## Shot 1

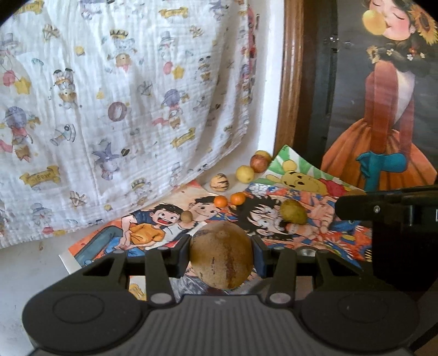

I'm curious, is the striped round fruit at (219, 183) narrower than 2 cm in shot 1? no
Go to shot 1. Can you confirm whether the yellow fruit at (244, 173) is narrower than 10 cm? yes
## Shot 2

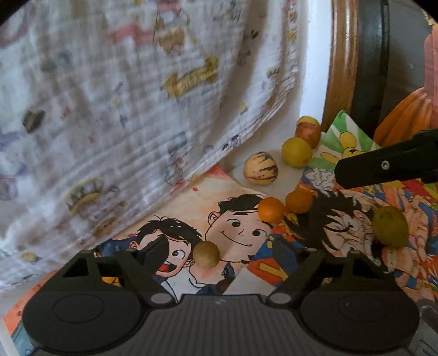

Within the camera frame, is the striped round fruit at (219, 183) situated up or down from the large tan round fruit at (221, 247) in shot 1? up
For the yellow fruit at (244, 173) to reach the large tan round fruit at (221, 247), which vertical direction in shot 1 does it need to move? down
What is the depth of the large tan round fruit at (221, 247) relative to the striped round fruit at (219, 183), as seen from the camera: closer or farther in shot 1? closer
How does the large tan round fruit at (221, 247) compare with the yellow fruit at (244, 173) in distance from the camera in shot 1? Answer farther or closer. closer
